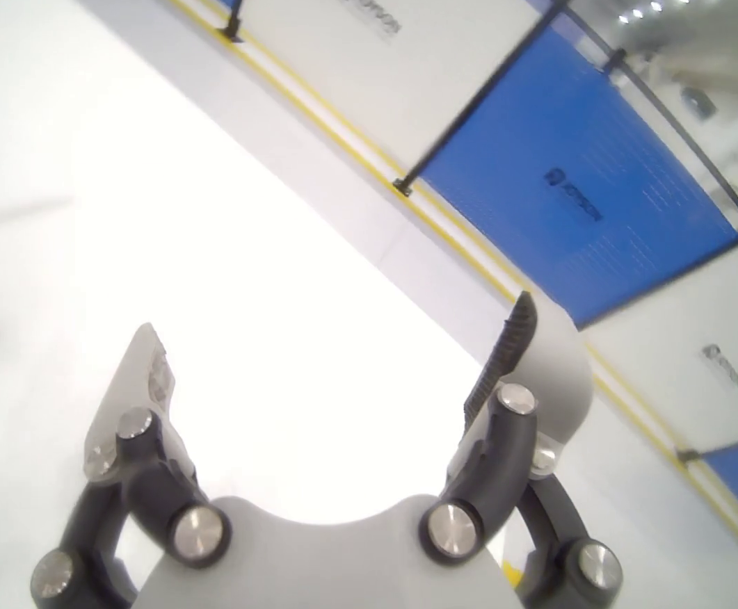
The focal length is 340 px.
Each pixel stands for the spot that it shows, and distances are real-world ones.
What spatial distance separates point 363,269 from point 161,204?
0.26 meters

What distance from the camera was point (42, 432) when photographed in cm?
19.7

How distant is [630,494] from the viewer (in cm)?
175.4

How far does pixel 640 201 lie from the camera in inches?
68.42

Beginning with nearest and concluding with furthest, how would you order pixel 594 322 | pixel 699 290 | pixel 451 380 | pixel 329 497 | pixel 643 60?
pixel 329 497
pixel 451 380
pixel 643 60
pixel 699 290
pixel 594 322

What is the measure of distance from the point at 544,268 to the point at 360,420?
209.3 centimetres

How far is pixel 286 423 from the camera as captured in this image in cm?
30.1

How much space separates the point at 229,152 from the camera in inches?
17.68

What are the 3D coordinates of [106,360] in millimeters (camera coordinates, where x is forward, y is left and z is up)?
(241, 206, -44)

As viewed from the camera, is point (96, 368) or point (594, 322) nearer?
point (96, 368)

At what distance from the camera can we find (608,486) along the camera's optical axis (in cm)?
168.5

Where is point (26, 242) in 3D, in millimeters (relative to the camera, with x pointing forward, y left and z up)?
(245, 288, 52)

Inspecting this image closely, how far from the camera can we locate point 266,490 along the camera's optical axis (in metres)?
0.26

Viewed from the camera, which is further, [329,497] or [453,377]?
[453,377]

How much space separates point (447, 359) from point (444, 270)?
1.40 m

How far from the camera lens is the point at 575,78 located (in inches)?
61.22

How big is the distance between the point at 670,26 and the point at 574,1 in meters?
0.64

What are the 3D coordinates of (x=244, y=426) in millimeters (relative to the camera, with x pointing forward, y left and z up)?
(279, 106, -105)

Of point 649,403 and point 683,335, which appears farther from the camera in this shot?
point 649,403

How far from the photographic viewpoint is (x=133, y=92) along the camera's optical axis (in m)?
0.40

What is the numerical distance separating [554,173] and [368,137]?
1057 mm

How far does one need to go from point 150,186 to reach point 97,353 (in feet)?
0.67

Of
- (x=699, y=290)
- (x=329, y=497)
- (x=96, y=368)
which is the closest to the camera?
(x=96, y=368)
